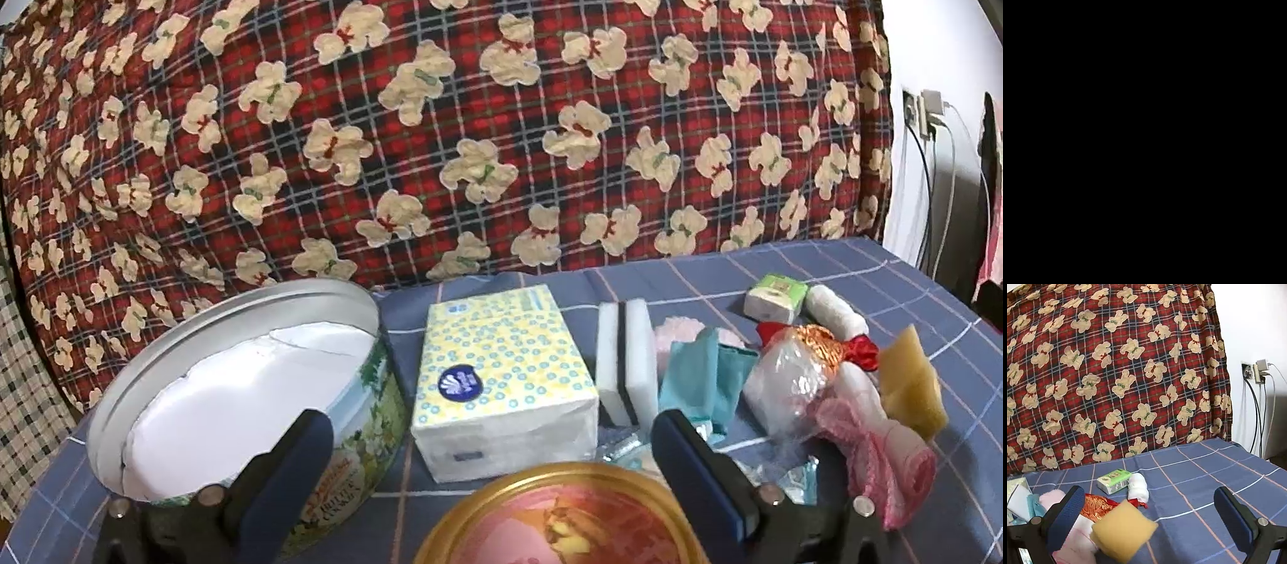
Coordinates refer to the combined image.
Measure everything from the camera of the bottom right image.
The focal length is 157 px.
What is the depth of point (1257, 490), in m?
0.241
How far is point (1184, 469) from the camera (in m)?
0.378
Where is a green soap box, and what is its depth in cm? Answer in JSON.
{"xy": [1114, 481], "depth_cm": 31.3}
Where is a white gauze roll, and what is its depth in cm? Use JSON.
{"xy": [1138, 491], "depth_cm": 26.7}
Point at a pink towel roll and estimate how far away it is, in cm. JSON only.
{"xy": [1076, 554], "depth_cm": 12.6}
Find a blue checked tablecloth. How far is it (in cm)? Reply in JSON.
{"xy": [1202, 490], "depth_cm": 28.4}
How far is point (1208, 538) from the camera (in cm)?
17.4
